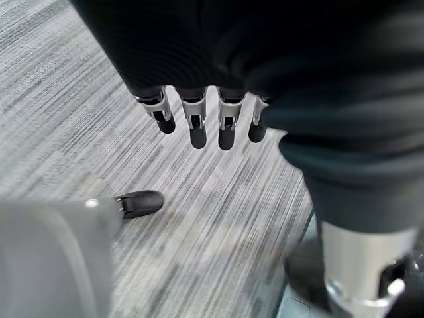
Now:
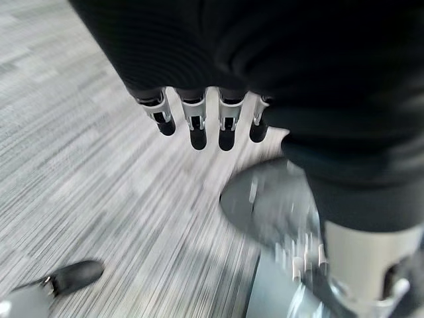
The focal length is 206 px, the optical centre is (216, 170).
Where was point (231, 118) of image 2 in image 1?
on the gripper
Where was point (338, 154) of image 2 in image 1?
on the gripper
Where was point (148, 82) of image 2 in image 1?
on the gripper
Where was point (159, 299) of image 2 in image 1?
[211, 230]
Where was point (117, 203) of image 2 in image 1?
[172, 140]
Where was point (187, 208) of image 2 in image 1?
[239, 152]
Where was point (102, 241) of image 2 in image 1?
[160, 173]
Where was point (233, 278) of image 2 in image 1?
[284, 225]
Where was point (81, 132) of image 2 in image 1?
hidden
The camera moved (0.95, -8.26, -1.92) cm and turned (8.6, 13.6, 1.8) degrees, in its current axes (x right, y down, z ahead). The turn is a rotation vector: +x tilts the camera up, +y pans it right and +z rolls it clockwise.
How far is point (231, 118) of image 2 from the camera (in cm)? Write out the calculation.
Same point in image 1: it moves with the camera, so can't triangulate
Depth by eye ≈ 14.8 cm
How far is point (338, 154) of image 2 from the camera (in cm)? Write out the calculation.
Same point in image 1: it moves with the camera, so can't triangulate
Depth by eye ≈ 6.0 cm
